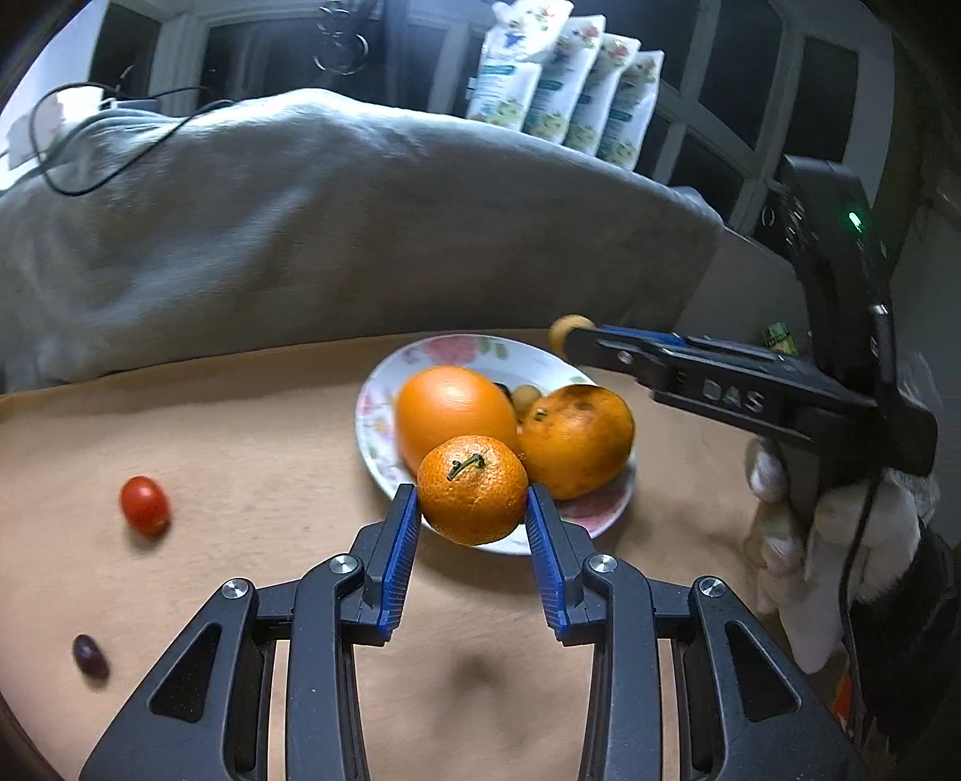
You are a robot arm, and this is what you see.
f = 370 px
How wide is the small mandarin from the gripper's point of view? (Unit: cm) 3.4 cm
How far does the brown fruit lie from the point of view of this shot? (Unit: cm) 19.0 cm
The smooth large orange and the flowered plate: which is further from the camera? the flowered plate
